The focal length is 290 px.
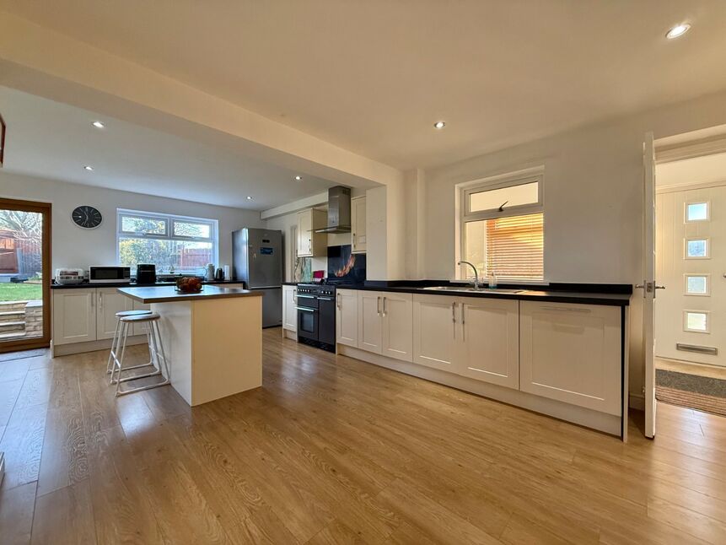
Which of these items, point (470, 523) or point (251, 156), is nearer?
point (470, 523)

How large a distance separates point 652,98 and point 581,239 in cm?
110

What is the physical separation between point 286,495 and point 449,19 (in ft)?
8.31

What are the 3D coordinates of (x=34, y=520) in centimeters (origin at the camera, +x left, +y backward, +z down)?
(145, -129, 109)

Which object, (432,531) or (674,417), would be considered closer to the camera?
(432,531)

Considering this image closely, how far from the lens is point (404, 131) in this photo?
9.01ft

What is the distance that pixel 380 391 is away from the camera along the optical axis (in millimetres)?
2715

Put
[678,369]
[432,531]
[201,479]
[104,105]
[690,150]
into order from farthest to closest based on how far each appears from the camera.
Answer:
[678,369], [690,150], [104,105], [201,479], [432,531]

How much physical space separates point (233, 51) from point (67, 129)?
2193mm

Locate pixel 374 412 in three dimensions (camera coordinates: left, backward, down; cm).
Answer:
(-9, -230, 110)

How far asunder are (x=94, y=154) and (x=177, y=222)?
2.29m

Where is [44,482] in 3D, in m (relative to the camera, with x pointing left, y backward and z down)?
(1.65, -1.52, 1.09)

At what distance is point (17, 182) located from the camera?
3.99 m

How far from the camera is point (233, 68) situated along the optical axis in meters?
1.88

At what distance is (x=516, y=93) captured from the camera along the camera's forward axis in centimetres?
212

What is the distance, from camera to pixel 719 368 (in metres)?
3.11

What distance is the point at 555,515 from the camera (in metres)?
1.32

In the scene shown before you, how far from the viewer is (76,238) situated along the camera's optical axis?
14.5 feet

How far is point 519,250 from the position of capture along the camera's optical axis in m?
3.11

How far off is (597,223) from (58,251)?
6.69 meters

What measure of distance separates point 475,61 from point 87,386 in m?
4.22

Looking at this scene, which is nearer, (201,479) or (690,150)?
(201,479)

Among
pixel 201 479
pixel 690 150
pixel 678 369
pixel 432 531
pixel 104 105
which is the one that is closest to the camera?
pixel 432 531
